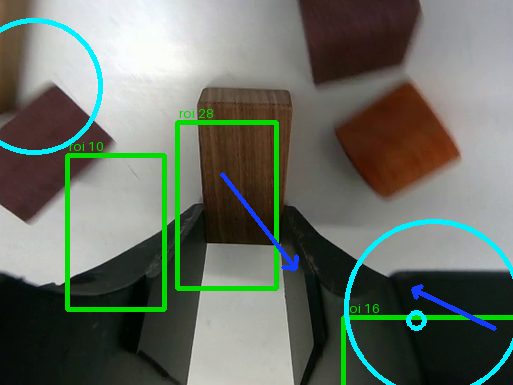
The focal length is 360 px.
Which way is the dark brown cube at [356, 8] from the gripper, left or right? right
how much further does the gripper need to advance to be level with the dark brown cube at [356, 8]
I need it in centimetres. 1.1
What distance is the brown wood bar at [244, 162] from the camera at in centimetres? 12.2
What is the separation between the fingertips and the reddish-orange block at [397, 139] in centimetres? 6.8
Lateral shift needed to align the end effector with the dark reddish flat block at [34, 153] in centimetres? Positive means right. -7.1
